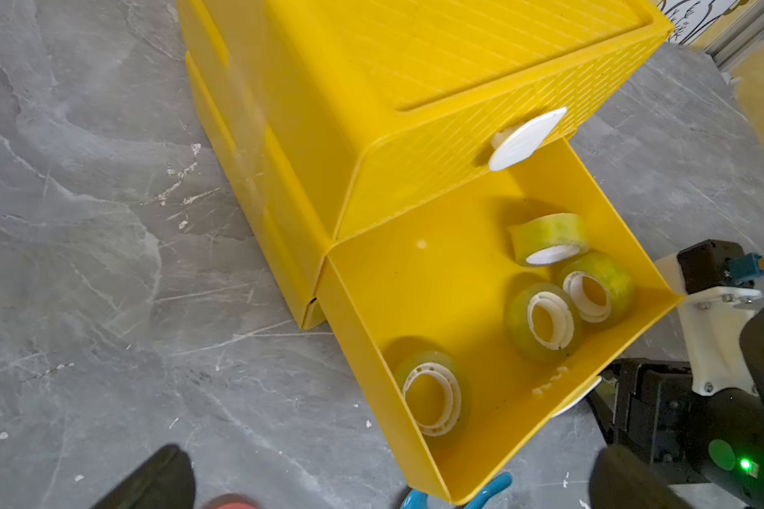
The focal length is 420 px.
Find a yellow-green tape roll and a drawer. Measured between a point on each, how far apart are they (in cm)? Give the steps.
Yellow-green tape roll: pixel (548, 238), depth ~ 28.0 cm
Drawer: pixel (418, 285), depth ~ 27.9 cm
Offset in the image plane ~ 9.1 cm
Depth offset = 28.0 - 27.9 = 0.1 cm
Straight-line distance = sqrt(offset in the image plane**2 + depth offset**2) = sqrt(9.1**2 + 0.1**2) = 9.1 cm
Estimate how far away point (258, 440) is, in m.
0.286
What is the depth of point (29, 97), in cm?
34.2
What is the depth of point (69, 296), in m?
0.291
